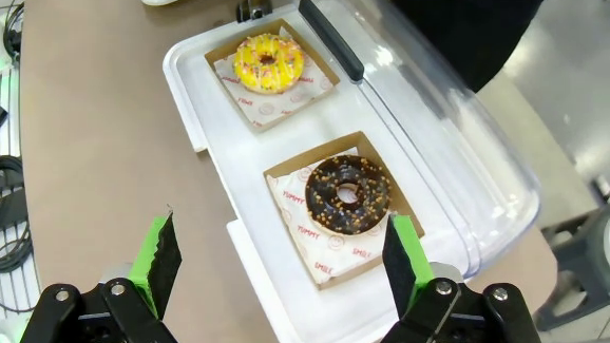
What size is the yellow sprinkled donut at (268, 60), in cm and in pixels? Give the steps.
Actual size ≈ 9.3 cm
Edge pixels: (233, 63), (303, 63)
Size in the image = 303 - 233 = 70 px
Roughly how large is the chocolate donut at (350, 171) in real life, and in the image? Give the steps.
Actual size ≈ 9.4 cm
Edge pixels: (305, 195), (391, 195)
Size in the image = 391 - 305 = 86 px
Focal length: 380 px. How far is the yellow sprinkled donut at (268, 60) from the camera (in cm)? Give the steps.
Distance = focal length × actual size / size in the image = 380 × 9.3 / 70 = 50.5 cm
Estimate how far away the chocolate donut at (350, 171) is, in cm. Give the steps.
Distance = focal length × actual size / size in the image = 380 × 9.4 / 86 = 41.5 cm
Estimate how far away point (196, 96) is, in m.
0.507
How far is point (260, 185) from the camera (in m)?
0.440
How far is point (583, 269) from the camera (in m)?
0.815
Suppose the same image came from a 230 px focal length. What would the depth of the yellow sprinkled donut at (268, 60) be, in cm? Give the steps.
Distance = focal length × actual size / size in the image = 230 × 9.3 / 70 = 30.6 cm
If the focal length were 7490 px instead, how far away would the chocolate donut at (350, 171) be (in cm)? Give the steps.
Distance = focal length × actual size / size in the image = 7490 × 9.4 / 86 = 818.7 cm
